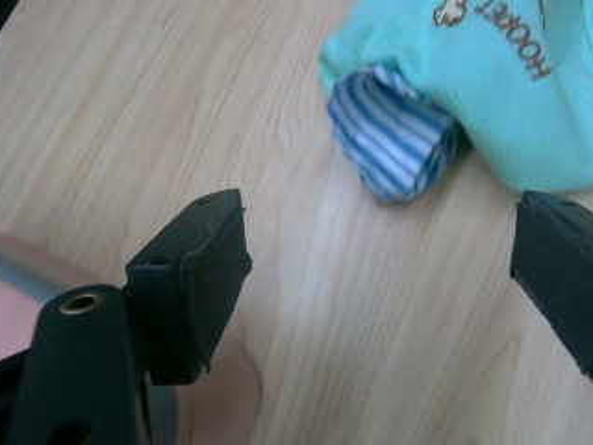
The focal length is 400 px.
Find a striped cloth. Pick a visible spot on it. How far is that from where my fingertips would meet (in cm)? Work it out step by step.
Where the fingertips would meet: pixel (386, 229), depth ≈ 11.2 cm
Striped cloth: pixel (395, 132), depth ≈ 18.5 cm
Forward = object depth − fingertip depth = 18.5 − 11.2 = 7.3 cm
Right of the fingertips ≈ 1.1 cm
Down from the fingertips ≈ -4.3 cm
Straight-line distance = √(forward² + right² + down²) = √(7.3² + 1.1² + (-4.3)²) = 8.5 cm
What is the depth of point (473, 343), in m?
0.179
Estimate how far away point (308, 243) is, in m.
0.214
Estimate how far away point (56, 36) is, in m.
0.324
